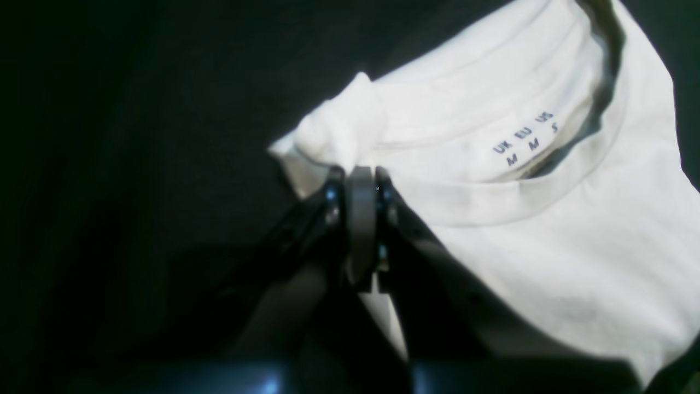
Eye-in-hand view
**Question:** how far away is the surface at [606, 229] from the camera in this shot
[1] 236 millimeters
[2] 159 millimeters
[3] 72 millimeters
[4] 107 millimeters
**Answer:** [2] 159 millimeters

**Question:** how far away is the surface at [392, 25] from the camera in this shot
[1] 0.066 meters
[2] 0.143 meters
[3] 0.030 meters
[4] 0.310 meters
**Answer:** [2] 0.143 meters

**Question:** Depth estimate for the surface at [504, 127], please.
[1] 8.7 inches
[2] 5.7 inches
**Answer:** [2] 5.7 inches

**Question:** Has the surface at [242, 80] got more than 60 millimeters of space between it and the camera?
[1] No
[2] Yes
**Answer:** [2] Yes

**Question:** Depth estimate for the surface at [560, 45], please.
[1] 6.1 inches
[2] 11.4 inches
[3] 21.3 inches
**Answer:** [1] 6.1 inches

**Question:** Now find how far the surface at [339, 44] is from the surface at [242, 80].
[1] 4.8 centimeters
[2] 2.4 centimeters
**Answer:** [1] 4.8 centimeters

